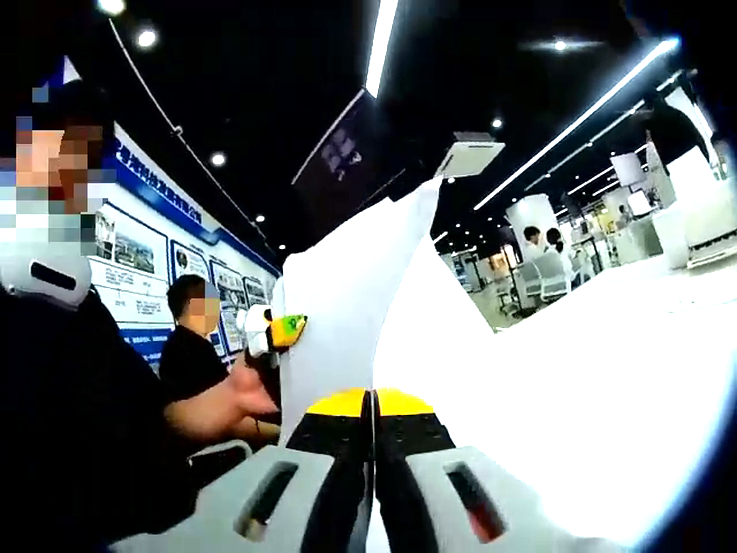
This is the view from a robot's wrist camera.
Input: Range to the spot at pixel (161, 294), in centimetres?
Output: 135 centimeters
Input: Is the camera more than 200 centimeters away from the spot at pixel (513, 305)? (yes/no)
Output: yes
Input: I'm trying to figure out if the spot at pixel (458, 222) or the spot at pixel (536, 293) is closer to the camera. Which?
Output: the spot at pixel (536, 293)
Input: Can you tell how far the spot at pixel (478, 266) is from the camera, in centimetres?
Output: 478 centimeters
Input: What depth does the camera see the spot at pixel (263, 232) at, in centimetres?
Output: 430 centimeters
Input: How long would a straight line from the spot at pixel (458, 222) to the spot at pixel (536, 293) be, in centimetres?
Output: 278 centimeters
